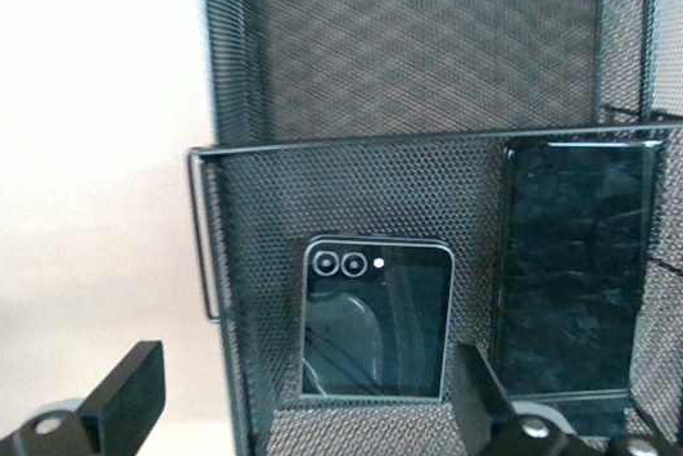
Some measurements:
**Question:** Say whether the small black phone at x=375, y=289 is left of the gripper. Yes or no?
**Answer:** no

